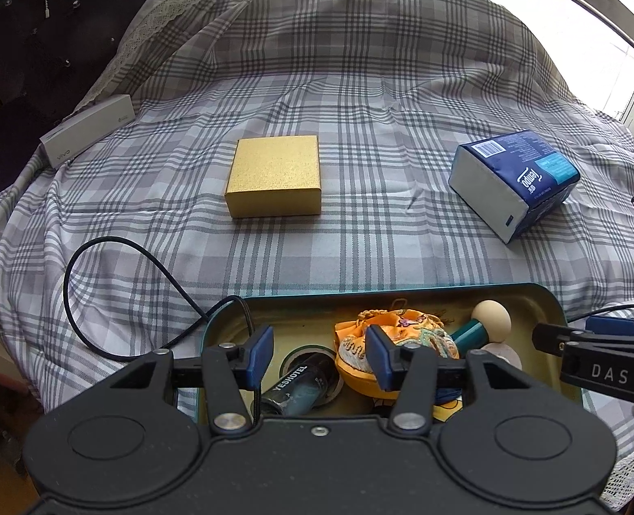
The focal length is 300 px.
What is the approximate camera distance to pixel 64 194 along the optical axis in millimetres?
323

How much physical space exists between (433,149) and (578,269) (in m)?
0.240

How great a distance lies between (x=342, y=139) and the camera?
36.6cm

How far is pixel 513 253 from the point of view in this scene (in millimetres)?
268

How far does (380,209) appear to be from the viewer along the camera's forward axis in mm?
295

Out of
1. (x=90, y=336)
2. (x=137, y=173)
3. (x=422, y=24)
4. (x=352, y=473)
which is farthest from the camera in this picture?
(x=422, y=24)

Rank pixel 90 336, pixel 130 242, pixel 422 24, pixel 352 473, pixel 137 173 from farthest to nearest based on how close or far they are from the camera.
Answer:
pixel 422 24 → pixel 137 173 → pixel 130 242 → pixel 90 336 → pixel 352 473

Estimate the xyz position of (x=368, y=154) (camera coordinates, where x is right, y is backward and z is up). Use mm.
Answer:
(61, -348, 124)

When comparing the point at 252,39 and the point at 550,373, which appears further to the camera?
the point at 252,39

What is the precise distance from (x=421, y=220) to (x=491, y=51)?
49.6 centimetres

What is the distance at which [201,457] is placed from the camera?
0.048m

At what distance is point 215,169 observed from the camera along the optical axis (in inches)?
12.79

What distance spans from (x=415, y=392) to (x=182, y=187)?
327 mm

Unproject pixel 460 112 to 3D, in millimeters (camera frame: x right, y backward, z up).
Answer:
(245, -436, 250)

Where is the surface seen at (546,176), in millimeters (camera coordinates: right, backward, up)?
(243, -247, 86)

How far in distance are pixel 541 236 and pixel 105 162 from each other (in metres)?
0.596

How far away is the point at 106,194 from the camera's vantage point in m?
0.316

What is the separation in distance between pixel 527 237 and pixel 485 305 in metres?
0.130

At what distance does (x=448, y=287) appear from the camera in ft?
0.746

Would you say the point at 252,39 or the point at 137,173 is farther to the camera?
the point at 252,39

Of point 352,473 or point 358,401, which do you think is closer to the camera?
point 352,473

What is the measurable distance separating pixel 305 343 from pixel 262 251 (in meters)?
0.092

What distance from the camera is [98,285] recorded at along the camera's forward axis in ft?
0.821
